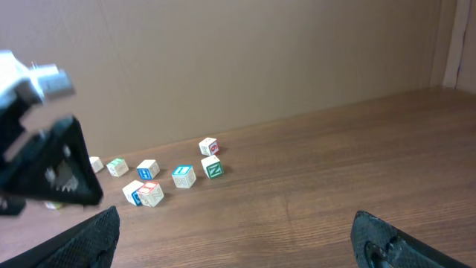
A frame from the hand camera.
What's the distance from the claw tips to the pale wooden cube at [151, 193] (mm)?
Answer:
Approx. 355 mm
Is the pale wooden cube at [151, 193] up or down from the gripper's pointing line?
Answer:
Down
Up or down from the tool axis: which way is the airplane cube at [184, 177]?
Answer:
Down
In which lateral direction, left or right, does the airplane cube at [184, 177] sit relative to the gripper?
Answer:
Left
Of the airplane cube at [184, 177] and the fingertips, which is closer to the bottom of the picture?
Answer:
The fingertips
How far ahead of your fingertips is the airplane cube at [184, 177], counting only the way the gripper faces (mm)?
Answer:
Approx. 290 mm
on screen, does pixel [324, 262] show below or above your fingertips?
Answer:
Below
